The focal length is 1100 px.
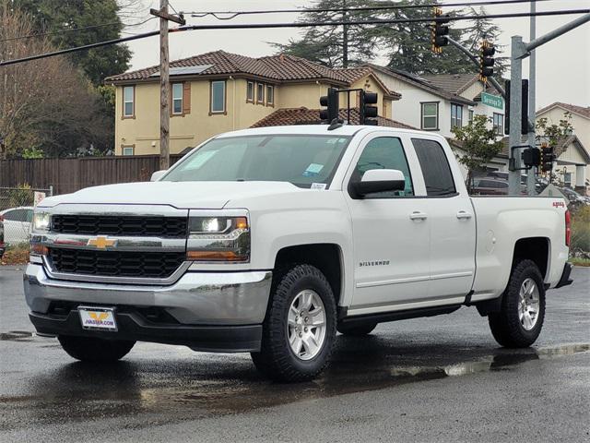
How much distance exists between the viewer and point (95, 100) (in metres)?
73.4

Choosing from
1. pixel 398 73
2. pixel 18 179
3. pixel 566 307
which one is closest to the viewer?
pixel 566 307

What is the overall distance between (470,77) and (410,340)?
60.1 metres

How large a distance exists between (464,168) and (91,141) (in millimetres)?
31329

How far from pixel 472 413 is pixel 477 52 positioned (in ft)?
246

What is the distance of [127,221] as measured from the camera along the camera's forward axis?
807 cm

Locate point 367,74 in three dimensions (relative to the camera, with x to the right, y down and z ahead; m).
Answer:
(3.85, -7.81, 58.25)

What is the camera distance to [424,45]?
77.3 m

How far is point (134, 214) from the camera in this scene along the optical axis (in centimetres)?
800

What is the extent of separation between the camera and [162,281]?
25.9ft

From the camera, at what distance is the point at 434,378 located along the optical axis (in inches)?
346

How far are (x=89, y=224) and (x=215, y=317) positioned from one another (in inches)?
49.9

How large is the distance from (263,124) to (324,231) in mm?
45810

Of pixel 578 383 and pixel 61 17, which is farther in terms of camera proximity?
pixel 61 17

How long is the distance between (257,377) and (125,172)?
1474 inches

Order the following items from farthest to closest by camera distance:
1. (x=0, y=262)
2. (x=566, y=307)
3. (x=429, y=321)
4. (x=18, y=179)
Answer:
1. (x=18, y=179)
2. (x=0, y=262)
3. (x=566, y=307)
4. (x=429, y=321)

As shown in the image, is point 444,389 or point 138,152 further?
point 138,152

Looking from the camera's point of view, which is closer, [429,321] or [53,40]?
[429,321]

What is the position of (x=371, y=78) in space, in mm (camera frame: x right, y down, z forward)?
(4145, -7670, 59031)

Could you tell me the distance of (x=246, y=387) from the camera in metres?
8.20

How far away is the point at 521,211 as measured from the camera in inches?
436

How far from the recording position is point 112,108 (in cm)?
7419

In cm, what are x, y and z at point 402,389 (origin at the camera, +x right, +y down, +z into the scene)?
(80, 125, 816)
